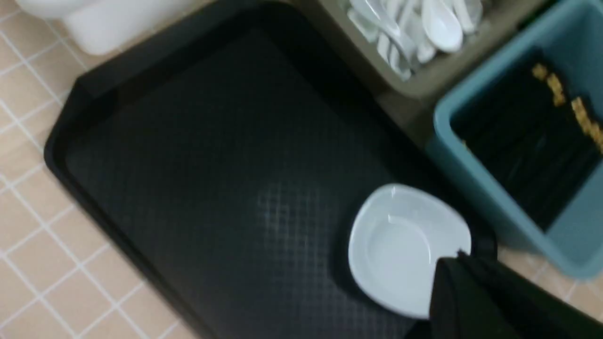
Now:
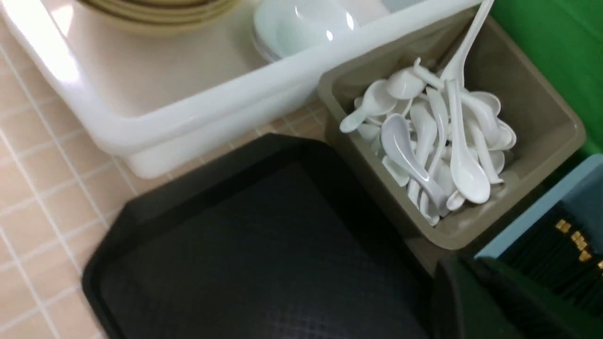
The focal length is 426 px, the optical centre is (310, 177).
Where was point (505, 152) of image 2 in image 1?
[483, 2]
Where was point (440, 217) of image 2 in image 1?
[411, 71]
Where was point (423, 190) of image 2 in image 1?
[393, 43]
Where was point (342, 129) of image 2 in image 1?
out of view
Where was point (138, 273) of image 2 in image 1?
[104, 150]
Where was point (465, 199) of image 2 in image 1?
[436, 49]
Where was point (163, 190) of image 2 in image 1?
[113, 62]
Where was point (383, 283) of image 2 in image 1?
[356, 143]
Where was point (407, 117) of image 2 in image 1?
out of view
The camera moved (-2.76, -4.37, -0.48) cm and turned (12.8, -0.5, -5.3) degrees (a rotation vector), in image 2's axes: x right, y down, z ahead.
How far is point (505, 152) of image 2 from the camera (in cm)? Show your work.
In image 1: (483, 2)
Lens distortion: small
Without the rotation = (483, 2) rotated by (-12.8, 0.5, 5.3) degrees = (487, 120)
Parallax in y = 120 - 152 = -32 px
Pixels from centre = 120 - 177 = -57 px
Depth = (focal length * move down - pixels from centre * move ahead) / parallax = (426 * (-4.37) - (-57) * (-0.48)) / (-32) = (-1861.62 - 27.36) / (-32) = -1888.98 / (-32) = 59.0 cm
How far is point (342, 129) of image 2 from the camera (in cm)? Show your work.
In image 1: out of view, so can't triangulate
Estimated depth: about 42.7 cm
